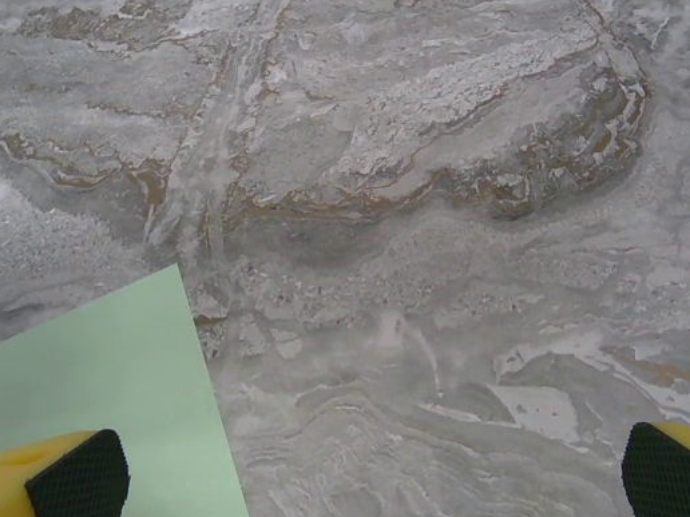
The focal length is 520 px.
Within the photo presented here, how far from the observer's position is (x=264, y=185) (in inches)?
10.69

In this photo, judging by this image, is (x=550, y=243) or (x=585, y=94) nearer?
(x=550, y=243)

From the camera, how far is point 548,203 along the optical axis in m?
0.24

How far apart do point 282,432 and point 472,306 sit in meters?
0.10

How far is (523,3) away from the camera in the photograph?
0.934ft

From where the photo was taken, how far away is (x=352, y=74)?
28.8cm

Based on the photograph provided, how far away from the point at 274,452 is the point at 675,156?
22.5cm

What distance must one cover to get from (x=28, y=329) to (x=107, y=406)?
0.209ft

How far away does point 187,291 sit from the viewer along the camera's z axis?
0.26m

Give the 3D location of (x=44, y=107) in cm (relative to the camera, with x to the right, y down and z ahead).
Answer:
(-18.2, -9.2, 32.3)

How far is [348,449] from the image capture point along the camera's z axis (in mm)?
215

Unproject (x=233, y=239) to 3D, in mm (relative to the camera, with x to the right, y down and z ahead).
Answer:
(-55, -9, 263)

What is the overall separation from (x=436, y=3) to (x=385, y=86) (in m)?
0.06

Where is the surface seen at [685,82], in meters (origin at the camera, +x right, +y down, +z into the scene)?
(0.169, -0.088, 0.248)

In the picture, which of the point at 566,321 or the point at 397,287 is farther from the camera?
the point at 397,287

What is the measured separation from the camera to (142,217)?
27.9cm

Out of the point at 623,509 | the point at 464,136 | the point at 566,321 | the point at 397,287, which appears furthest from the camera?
the point at 464,136

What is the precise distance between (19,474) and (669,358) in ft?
0.72

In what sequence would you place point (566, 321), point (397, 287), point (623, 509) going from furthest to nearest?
1. point (397, 287)
2. point (566, 321)
3. point (623, 509)

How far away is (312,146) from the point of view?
0.28 meters

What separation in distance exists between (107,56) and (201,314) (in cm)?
18.9

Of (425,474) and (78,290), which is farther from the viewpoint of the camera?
(78,290)

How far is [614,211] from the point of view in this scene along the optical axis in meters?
0.23
